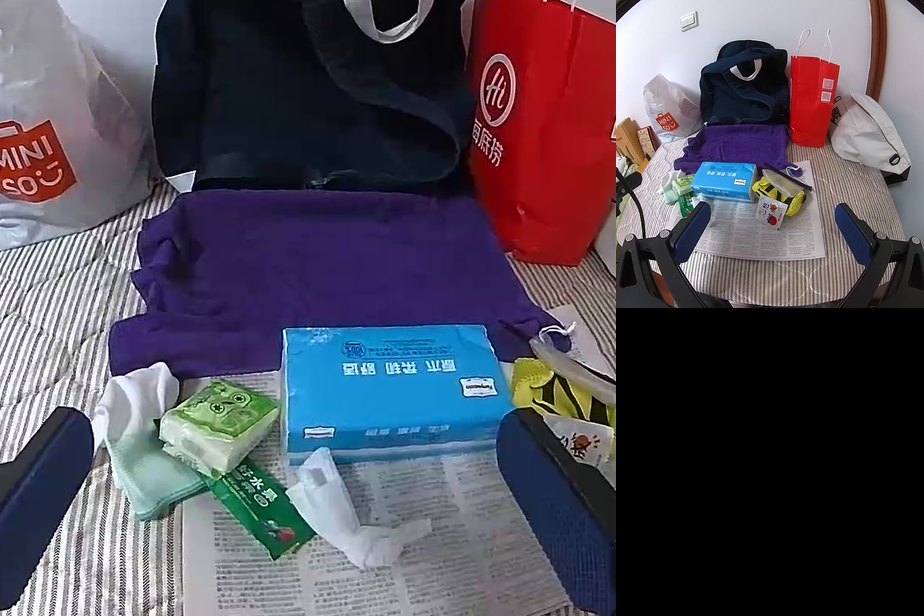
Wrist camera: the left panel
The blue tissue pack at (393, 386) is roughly 9 centimeters across.
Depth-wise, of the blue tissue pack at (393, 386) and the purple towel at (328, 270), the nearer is the blue tissue pack.
